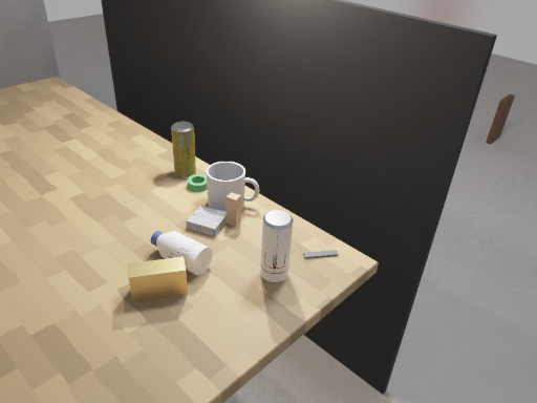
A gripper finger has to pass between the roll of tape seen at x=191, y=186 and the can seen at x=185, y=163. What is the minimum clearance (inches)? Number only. 0.6
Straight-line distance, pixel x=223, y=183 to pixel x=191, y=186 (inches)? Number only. 5.5
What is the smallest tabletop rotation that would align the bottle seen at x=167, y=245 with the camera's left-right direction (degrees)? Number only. 33
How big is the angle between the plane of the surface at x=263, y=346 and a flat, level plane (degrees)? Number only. 0
